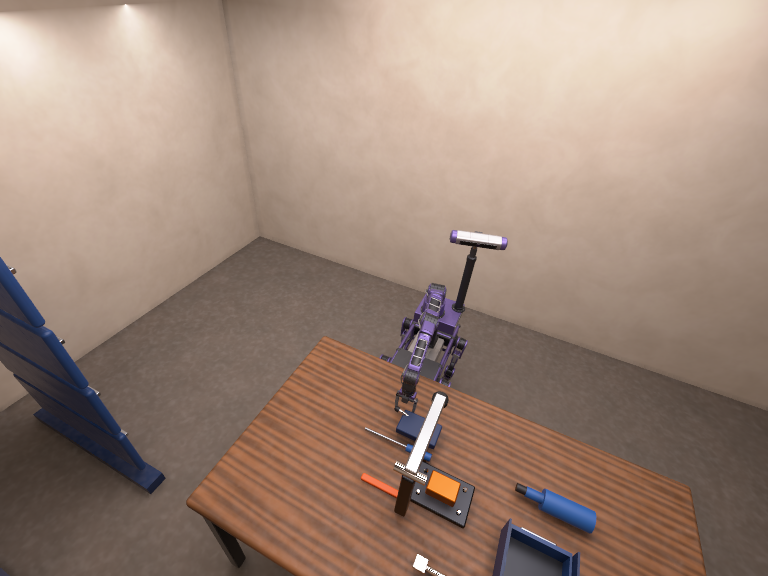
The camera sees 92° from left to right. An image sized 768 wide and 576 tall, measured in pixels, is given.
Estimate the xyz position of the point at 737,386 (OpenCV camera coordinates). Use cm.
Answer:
(297.6, 82.9, 313.6)

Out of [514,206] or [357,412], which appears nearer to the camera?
[357,412]

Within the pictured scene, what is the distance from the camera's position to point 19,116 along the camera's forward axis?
223.7cm

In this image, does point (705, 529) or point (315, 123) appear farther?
point (315, 123)

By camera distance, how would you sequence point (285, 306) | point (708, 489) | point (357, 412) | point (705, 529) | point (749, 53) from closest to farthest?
1. point (357, 412)
2. point (749, 53)
3. point (705, 529)
4. point (708, 489)
5. point (285, 306)

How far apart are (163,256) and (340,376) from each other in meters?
2.425

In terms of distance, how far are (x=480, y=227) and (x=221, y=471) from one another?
8.782 feet

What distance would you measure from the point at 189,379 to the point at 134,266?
1.136m

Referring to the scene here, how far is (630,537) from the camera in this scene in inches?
60.90

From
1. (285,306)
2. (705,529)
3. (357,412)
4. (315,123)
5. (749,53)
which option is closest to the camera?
(357,412)

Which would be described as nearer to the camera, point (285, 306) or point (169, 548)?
point (169, 548)

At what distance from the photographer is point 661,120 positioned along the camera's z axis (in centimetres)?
238.6

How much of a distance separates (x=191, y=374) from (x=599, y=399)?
3365 millimetres

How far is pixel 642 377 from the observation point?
332.8cm

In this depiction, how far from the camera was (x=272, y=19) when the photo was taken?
10.134 feet

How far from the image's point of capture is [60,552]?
2056 mm

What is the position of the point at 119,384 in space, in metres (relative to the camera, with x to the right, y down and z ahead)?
(-2.055, 0.750, 2.894)

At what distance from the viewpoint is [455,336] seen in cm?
270.8

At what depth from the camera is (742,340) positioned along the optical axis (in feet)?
9.569

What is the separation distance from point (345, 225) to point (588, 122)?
2352mm

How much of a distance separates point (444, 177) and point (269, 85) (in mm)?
1839

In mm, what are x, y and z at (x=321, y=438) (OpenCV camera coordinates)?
(-299, 720, 1783)

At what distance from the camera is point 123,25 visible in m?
2.579
